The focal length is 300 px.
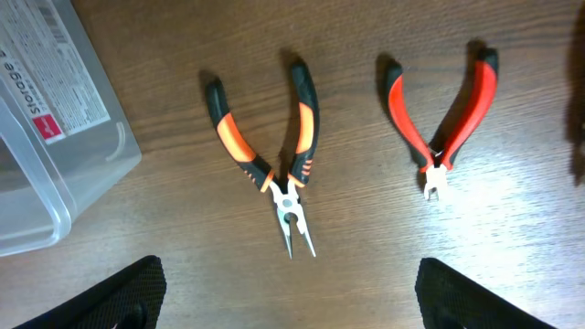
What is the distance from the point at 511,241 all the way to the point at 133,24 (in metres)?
0.341

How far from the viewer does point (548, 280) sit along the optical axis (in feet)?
0.837

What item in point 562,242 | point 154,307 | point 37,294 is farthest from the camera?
point 37,294

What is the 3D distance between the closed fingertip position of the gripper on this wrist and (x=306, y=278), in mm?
205

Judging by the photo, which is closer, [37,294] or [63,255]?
[63,255]

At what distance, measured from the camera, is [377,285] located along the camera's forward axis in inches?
10.94

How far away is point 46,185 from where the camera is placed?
0.500 feet

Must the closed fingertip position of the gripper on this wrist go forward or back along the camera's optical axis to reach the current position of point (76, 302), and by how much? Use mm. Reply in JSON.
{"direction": "back", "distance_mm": 31}

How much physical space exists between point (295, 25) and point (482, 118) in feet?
0.461

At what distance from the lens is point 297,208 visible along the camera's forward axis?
0.243 m

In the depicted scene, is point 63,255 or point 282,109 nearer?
point 282,109

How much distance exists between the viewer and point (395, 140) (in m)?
0.222

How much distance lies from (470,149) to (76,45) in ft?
0.955

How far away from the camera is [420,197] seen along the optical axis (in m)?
0.238

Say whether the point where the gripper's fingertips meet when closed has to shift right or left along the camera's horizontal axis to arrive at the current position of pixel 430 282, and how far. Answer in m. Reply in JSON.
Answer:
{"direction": "right", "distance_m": 0.042}

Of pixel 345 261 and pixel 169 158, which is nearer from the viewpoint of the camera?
pixel 169 158

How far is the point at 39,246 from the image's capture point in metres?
0.167

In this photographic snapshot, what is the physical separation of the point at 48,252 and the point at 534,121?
0.457 m

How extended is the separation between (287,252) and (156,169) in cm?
13.8

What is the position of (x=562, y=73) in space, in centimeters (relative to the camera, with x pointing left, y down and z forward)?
(-17.8, -5.9, 19.2)

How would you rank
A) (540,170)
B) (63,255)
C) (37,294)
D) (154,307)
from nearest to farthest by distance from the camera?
(154,307) < (540,170) < (63,255) < (37,294)

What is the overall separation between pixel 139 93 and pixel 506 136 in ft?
0.908

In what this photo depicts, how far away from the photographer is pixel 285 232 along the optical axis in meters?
0.258

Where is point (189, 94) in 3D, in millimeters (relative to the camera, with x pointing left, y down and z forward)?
(76, -53, 226)

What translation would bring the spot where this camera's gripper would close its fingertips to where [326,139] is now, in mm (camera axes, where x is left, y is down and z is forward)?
(-29, -53, 133)

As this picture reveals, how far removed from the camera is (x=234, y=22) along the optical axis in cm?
20.3

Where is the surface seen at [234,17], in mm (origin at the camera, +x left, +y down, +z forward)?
(38, -99, 202)
